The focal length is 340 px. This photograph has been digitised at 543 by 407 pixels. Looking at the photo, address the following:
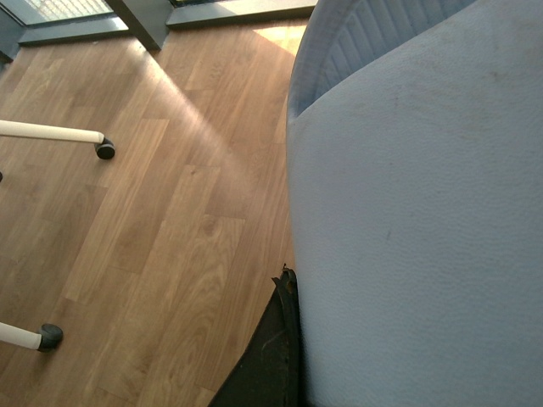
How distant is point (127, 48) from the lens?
1238 mm

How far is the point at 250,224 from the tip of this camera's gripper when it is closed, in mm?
623

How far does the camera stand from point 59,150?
43.26 inches

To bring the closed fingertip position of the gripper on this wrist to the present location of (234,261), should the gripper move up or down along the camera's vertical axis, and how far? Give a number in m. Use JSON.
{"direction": "down", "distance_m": 0.088}

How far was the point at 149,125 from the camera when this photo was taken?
99.7 cm

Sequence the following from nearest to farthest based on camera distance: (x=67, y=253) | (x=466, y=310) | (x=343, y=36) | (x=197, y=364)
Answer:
(x=466, y=310) < (x=343, y=36) < (x=197, y=364) < (x=67, y=253)

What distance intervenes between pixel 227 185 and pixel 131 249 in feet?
0.93

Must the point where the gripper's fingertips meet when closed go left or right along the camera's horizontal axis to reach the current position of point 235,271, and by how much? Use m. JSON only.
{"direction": "left", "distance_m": 0.081}

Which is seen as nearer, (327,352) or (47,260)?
(327,352)

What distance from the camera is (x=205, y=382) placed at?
617 millimetres

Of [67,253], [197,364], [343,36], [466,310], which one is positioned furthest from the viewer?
[67,253]

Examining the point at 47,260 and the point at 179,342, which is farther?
the point at 47,260

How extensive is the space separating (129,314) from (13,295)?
397 millimetres

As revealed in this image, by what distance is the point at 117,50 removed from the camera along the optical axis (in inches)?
49.50

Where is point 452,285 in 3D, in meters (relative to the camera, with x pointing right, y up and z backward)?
(0.035, -0.015, -0.066)

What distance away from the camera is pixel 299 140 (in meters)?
0.08

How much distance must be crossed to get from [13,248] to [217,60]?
2.650 ft

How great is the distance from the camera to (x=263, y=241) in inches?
27.29

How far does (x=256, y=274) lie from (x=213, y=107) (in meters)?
0.51

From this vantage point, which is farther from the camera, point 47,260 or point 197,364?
point 47,260

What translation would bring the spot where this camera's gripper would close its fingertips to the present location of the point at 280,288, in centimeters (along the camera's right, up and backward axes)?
(-0.7, 0.3, 2.6)

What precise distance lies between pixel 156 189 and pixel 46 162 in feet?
1.63

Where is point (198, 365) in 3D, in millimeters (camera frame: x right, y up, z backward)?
(-138, -298, -638)

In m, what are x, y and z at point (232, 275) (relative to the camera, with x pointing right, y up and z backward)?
(-0.079, -0.135, -0.687)

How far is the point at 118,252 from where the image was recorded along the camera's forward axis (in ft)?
2.72

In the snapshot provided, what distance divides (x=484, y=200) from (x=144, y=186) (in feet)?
2.97

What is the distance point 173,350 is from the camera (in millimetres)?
669
